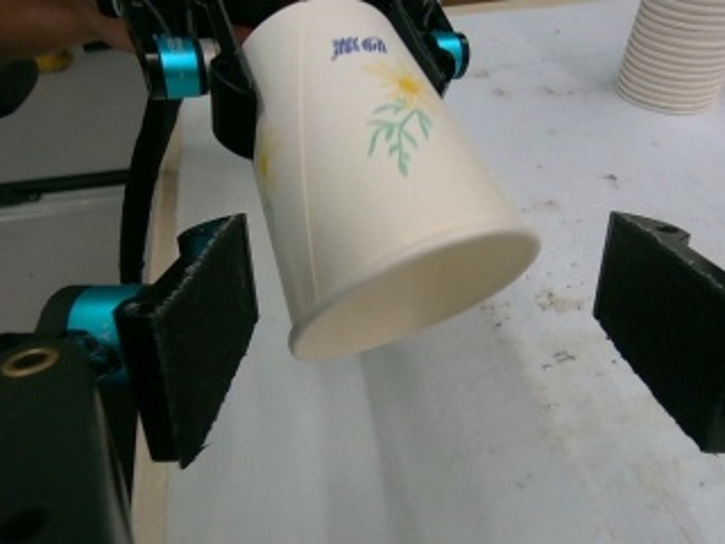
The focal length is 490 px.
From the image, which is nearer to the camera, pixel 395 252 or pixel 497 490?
pixel 395 252

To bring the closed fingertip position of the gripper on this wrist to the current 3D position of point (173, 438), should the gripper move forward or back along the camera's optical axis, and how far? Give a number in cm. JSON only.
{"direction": "back", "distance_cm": 3.5}

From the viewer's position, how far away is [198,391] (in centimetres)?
8.4

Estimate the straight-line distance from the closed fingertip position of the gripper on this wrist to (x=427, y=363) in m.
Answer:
0.10

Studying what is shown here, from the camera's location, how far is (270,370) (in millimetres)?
210

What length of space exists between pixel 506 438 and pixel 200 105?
1.083 ft

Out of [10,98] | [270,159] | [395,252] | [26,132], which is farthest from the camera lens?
[26,132]

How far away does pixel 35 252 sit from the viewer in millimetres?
1244

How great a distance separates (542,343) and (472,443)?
0.190 ft

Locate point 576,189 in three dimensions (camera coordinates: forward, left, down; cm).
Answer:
(28.7, -12.8, -4.9)

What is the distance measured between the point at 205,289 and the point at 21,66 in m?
0.39

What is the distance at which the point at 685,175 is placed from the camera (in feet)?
0.96

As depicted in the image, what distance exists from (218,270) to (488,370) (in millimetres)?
141

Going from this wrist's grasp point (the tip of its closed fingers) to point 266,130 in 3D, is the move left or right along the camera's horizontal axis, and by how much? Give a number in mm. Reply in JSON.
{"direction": "left", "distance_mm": 38}

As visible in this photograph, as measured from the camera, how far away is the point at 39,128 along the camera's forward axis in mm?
1652

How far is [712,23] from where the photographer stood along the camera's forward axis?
11.92 inches

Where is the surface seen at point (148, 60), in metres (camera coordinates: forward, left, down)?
(0.126, 0.054, -0.053)

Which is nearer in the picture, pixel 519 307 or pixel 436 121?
pixel 436 121

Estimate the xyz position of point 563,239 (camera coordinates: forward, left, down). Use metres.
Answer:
(0.257, -0.107, -0.017)

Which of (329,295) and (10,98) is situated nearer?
(329,295)

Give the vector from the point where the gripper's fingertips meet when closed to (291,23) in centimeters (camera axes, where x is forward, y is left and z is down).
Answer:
(1.7, 3.3, -7.1)

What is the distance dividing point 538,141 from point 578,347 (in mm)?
171

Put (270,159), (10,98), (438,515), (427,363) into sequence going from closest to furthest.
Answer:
(270,159), (438,515), (427,363), (10,98)

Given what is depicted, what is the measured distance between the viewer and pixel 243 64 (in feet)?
0.41

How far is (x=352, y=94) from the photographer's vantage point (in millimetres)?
114

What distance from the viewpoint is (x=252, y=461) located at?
183 mm

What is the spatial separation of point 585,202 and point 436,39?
0.17 m
